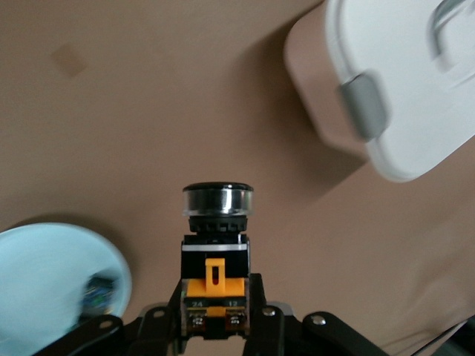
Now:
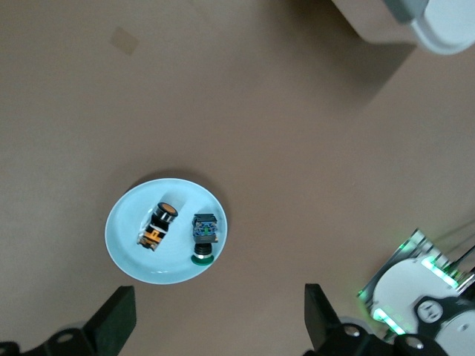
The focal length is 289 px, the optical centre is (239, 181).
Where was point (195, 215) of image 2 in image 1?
[91, 277]
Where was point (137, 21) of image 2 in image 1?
[92, 46]
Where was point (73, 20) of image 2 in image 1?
[12, 17]
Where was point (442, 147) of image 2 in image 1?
[375, 262]
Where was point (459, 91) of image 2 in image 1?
[397, 212]
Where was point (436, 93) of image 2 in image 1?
[377, 208]
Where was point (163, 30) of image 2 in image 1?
[119, 64]
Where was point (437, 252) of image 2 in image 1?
out of view
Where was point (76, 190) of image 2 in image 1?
out of view
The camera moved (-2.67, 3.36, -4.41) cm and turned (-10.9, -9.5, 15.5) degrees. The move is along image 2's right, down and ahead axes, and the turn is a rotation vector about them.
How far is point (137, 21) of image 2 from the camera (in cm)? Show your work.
Match in image 1: (92, 46)
Lens distortion: small
Without the rotation = (92, 46) rotated by (10.9, 9.5, -15.5) degrees = (99, 28)
Shift in x = 99 - 137 = -38 px
Pixels from centre = 99 - 239 = -140 px
Depth = (focal length × move right - pixels from centre × move ahead) / shift = (289 × (-2.67) - (-140) × (-4.41)) / (-38) = (-771.63 - 617.4) / (-38) = -1389.03 / (-38) = 36.6 cm
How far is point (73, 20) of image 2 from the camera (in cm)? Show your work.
Match in image 1: (12, 17)
Lens distortion: small
Without the rotation = (12, 17) rotated by (10.9, 9.5, -15.5) degrees = (22, 26)
Shift in x = 22 - 73 = -51 px
Pixels from centre = 22 - 239 = -217 px
Depth = (focal length × move right - pixels from centre × move ahead) / shift = (289 × (-2.67) - (-217) × (-4.41)) / (-51) = (-771.63 - 956.97) / (-51) = -1728.6 / (-51) = 33.9 cm
